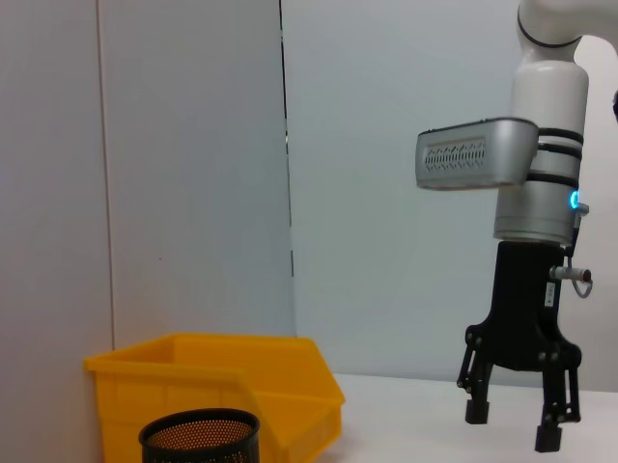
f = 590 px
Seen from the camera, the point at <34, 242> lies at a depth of 52.8 cm.
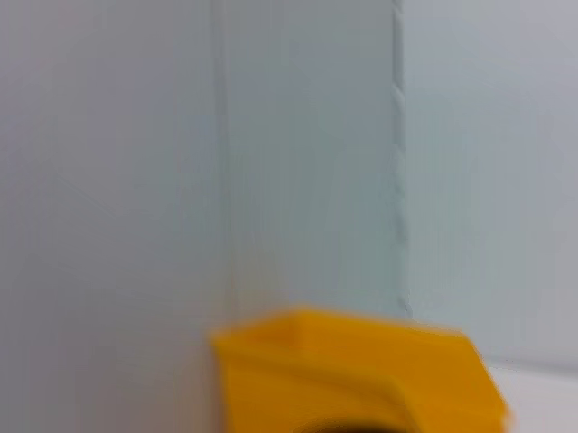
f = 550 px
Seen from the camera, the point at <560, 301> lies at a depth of 74.7 cm.
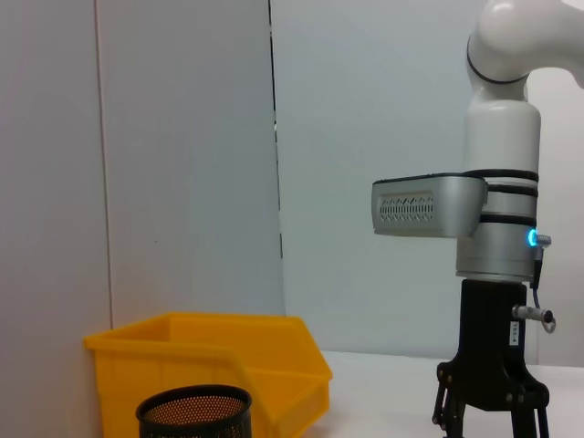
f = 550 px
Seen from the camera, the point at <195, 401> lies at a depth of 43.9 cm.
